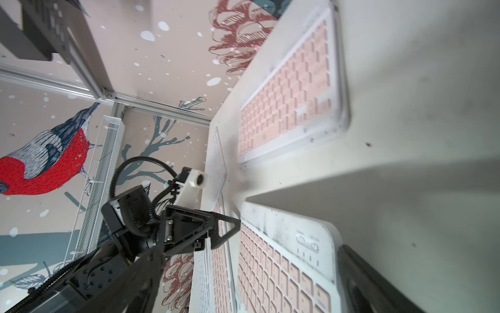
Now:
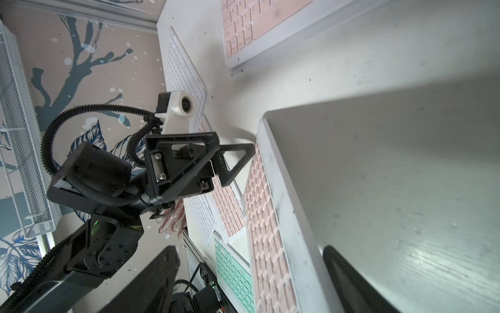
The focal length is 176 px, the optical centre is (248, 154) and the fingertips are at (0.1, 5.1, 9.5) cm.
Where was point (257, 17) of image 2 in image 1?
[255, 135]
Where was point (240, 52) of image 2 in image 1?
[245, 154]
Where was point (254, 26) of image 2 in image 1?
[253, 140]
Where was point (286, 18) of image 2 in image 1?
[268, 141]
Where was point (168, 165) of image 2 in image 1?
[175, 230]
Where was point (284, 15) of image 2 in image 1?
[267, 138]
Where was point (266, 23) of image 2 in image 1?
[259, 141]
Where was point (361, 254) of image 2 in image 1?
out of view
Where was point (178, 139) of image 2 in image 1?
[187, 213]
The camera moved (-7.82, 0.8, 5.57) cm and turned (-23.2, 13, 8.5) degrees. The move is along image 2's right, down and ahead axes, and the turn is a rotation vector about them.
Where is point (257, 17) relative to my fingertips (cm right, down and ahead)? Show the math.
Same point in image 1: (255, 135)
Lens distortion: small
With the camera's turn undone = (255, 135) rotated by (23.2, -13, -8.5) degrees = (203, 56)
Disparity in x = 203 - 257 = -54 px
Pixels from centre = 203 - 248 = -45 px
Depth = (focal length * move right - pixels from centre * move ahead) / disparity = (176 * (-7.82) - (-45) * 5.57) / (-54) = (-1376.32 - (-250.65)) / (-54) = -1125.67 / (-54) = 20.8 cm
Right of the camera: about 1.1 cm
Down from the camera: about -15.1 cm
From the fingertips = (right, down, depth) - fingertips = (1.1, -15.1, 20.8) - (0.1, 5.1, 9.5) = (1.0, -20.2, 11.3) cm
Is that point where the fingertips would close? no
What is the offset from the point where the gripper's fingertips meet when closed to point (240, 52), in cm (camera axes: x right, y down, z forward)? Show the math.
Same point in image 1: (245, 154)
Lens distortion: small
With the camera's turn undone = (245, 154) rotated by (23.2, -13, -8.5) degrees = (196, 81)
Disparity in x = 196 - 240 = -44 px
Pixels from centre = 196 - 248 = -52 px
Depth = (focal length * move right - pixels from centre * move ahead) / disparity = (176 * (-7.82) - (-52) * 5.57) / (-44) = (-1376.32 - (-289.64)) / (-44) = -1086.68 / (-44) = 24.7 cm
Right of the camera: about -1.2 cm
Down from the camera: about -13.3 cm
From the fingertips = (right, down, depth) - fingertips = (-1.2, -13.3, 24.7) - (0.1, 5.1, 9.5) = (-1.3, -18.4, 15.2) cm
Is that point where the fingertips would close? no
